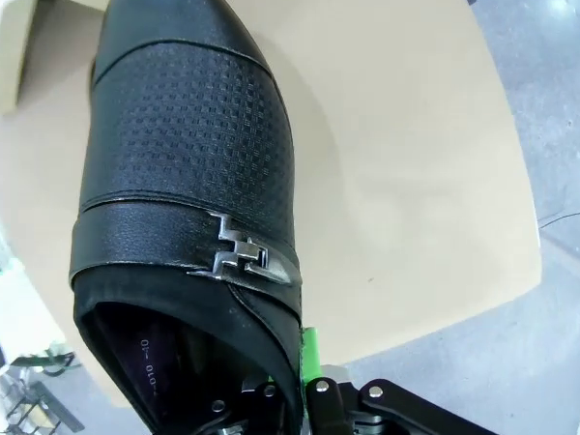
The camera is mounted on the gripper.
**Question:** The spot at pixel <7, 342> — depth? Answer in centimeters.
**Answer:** 39.6 cm.

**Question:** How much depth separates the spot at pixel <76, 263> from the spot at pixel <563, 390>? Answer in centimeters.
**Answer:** 120.5 cm.

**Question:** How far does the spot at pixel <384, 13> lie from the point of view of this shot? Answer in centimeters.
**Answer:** 25.6 cm.

